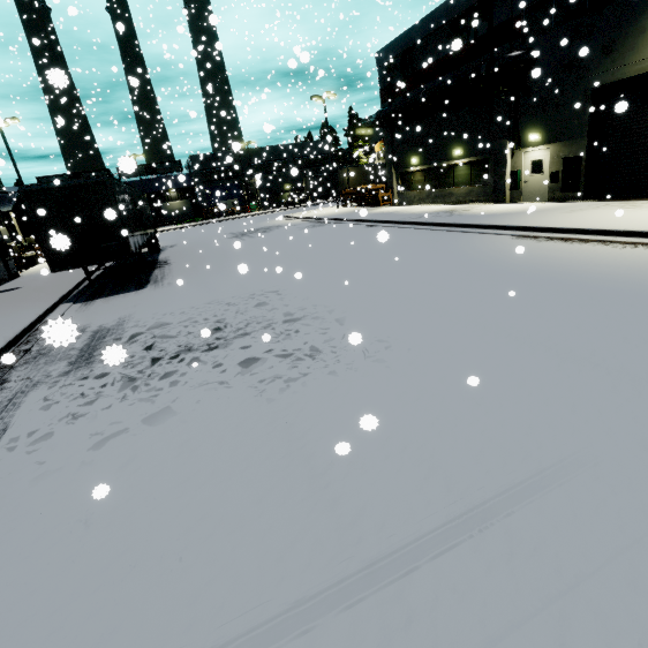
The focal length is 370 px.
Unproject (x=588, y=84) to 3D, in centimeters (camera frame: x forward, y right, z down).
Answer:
(1525, 1109, -1006)

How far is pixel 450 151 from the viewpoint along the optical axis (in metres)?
23.2

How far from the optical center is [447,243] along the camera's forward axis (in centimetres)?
1309

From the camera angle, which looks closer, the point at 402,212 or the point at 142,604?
the point at 142,604

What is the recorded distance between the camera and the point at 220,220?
51015mm

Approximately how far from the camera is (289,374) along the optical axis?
561 cm

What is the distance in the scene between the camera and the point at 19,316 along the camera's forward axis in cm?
1120

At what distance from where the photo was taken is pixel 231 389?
5429mm

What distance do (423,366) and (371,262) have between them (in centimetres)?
739

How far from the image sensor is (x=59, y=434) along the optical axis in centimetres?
501

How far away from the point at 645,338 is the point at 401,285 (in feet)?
16.1

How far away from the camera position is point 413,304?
25.1 ft

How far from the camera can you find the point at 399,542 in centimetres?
281

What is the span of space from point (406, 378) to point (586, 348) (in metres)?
2.46

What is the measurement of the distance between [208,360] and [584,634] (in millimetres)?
5774

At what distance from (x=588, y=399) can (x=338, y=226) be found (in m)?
20.9

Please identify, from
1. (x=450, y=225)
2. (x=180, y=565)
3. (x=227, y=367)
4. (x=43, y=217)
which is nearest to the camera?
(x=180, y=565)

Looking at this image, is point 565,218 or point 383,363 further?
point 565,218

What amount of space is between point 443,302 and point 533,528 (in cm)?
523

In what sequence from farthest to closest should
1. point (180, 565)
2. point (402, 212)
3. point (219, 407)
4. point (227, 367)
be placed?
point (402, 212)
point (227, 367)
point (219, 407)
point (180, 565)

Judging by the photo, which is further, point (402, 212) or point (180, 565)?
point (402, 212)

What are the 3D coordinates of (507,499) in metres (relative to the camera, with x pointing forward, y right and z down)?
(3.01, 1.48, 1.42)

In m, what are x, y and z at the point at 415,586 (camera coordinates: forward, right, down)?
(2.49, 0.61, 1.74)
